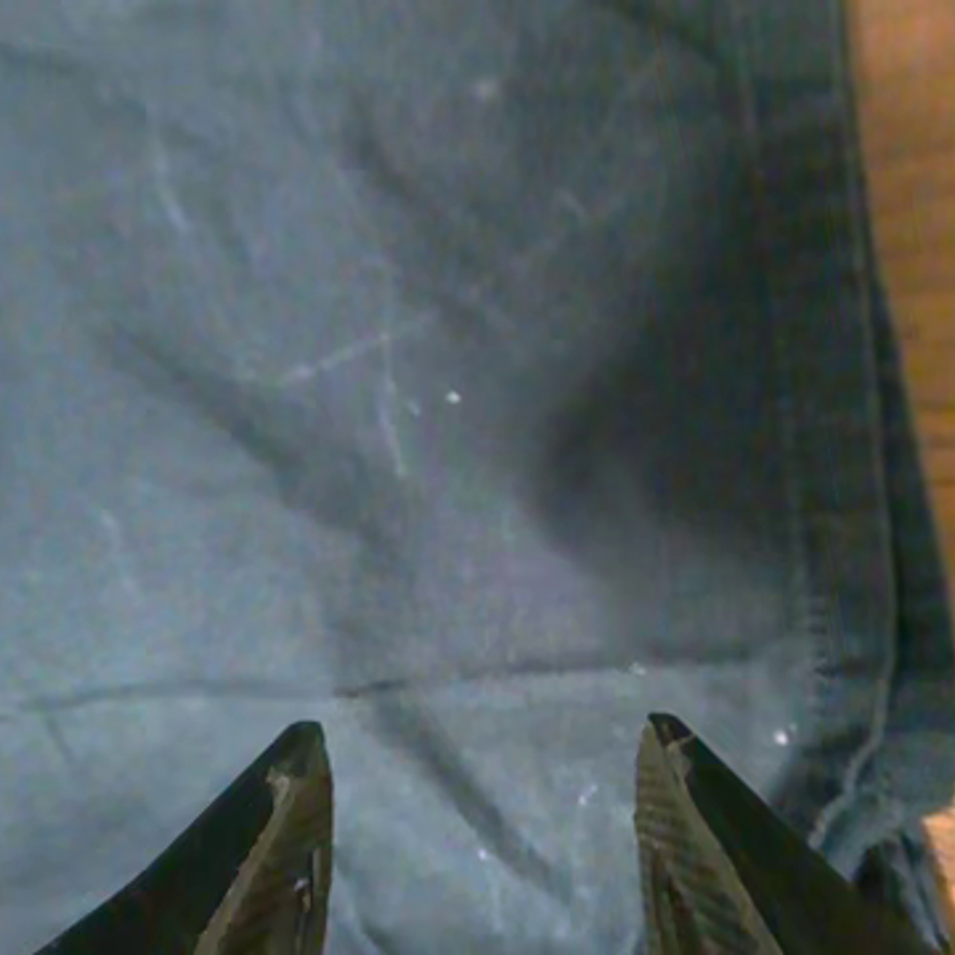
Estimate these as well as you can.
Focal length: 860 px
Prompt: How far are the pincers' tips from the grey cloth at (269,362), in m?
Response: 0.094 metres

